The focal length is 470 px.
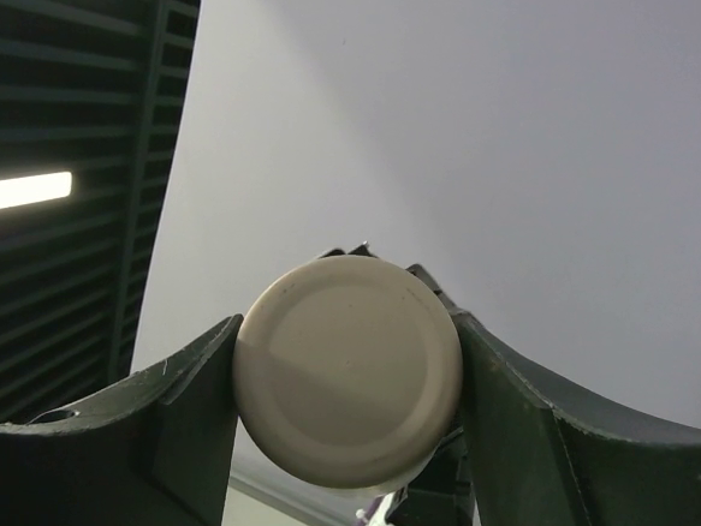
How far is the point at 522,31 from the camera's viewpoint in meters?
0.568

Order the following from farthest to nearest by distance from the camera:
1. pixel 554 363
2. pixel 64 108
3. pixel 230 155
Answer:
pixel 64 108 → pixel 230 155 → pixel 554 363

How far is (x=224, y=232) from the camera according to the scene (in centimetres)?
75.4

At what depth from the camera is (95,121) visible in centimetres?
202.3

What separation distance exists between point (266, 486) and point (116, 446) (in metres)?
0.901

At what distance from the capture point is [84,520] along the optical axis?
0.210 feet

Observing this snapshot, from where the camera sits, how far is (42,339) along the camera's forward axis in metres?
2.132

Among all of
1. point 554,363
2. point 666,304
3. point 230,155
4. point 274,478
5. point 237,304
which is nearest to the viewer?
point 666,304

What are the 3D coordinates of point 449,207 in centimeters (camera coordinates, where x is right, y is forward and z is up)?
(13.5, 65.0, 7.7)

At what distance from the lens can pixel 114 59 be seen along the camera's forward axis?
1958 millimetres

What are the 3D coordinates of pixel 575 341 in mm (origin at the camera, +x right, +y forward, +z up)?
(316, 655, -111)

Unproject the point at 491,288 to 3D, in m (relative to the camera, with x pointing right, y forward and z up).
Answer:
(0.199, 0.666, -0.037)

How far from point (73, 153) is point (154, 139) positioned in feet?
1.469

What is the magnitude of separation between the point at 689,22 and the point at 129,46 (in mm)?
2101

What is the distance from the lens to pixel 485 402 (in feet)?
0.349

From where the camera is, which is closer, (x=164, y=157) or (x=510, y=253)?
(x=510, y=253)

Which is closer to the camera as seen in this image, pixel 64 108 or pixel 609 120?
pixel 609 120

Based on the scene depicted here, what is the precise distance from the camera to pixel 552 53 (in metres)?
0.567

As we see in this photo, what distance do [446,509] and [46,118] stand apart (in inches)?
81.44

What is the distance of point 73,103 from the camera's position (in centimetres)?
189.2

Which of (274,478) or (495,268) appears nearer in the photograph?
(495,268)

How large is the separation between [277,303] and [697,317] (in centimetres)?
67.2

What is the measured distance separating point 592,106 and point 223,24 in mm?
502
